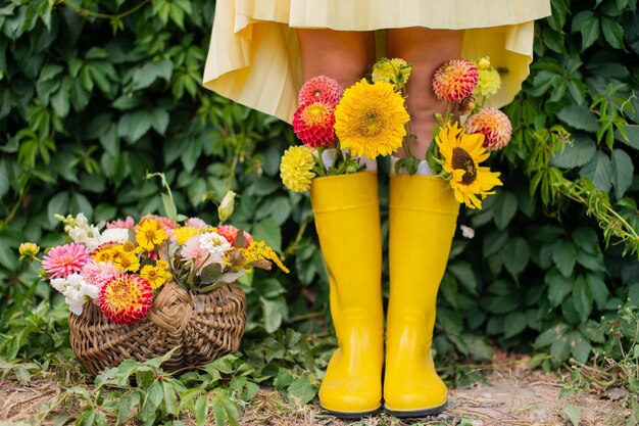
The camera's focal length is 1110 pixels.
What is the real-world size of the yellow flower at 465,164 at its longest? Answer in m. Answer: 0.13 m
Let me check the distance from the yellow flower at 465,164 to the wicker basket at 164,330. Answer in m. Answer: 0.51 m
What's the real length of the wicker basket at 164,330, longest dimension? Answer in m. Answer: 0.27 m
